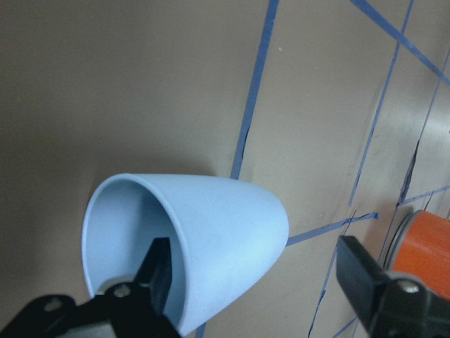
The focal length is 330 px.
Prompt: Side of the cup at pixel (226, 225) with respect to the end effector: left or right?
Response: Left.

